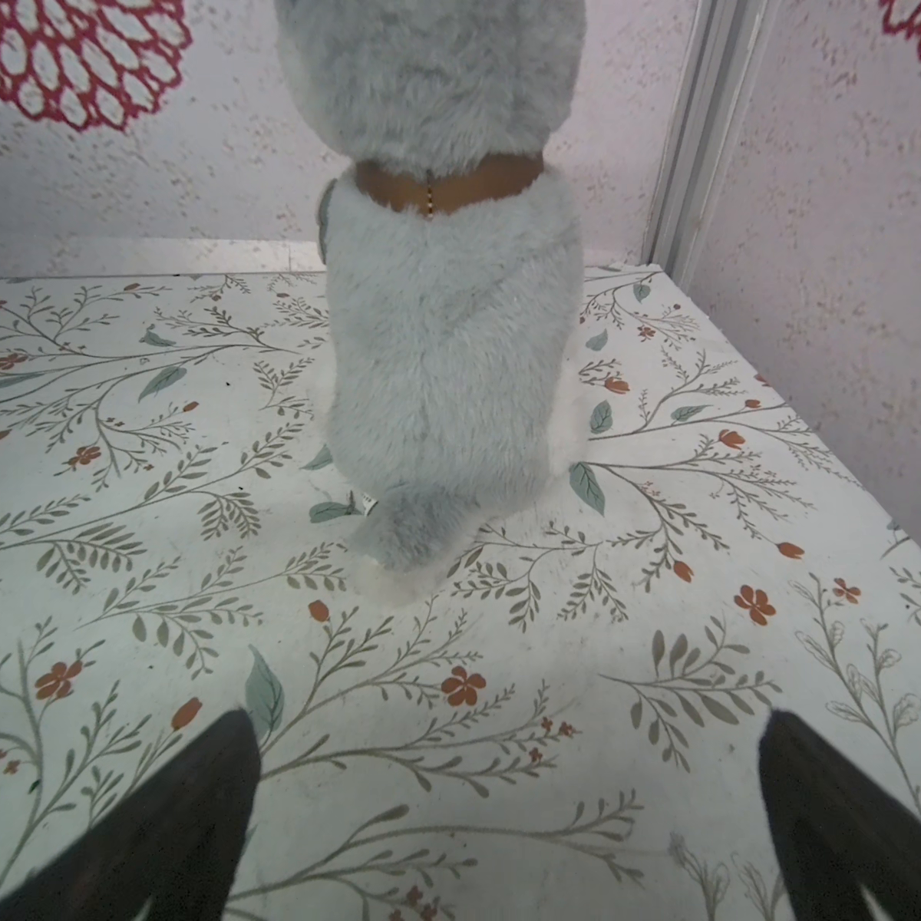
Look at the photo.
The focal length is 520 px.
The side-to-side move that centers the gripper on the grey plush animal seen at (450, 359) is 24 mm left.
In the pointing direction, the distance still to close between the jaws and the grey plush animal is 121 mm.
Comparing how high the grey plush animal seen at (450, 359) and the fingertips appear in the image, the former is higher.
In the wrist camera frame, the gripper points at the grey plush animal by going up.
